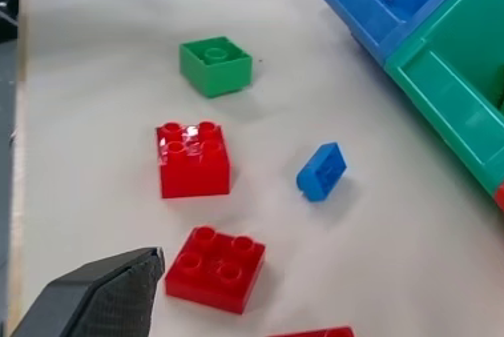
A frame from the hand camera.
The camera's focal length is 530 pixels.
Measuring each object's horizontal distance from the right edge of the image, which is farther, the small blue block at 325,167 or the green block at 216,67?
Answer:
the green block
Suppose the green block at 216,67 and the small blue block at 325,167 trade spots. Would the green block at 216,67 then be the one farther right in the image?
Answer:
yes
